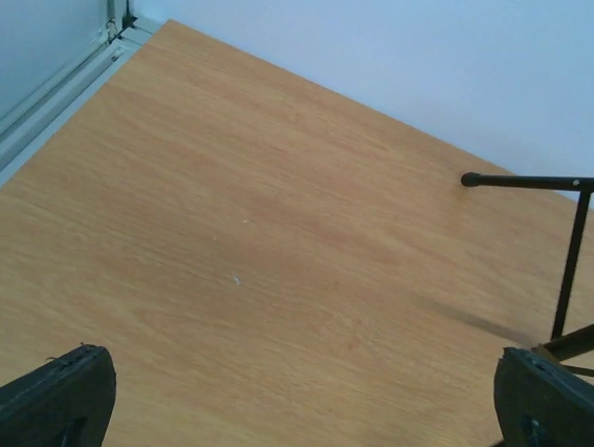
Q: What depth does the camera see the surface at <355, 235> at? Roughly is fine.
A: Roughly 16 inches.
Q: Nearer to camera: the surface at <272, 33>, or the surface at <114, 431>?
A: The surface at <114, 431>.
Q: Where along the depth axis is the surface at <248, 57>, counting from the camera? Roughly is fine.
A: Roughly 20 inches.
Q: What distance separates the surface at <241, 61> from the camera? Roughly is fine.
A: Roughly 20 inches.
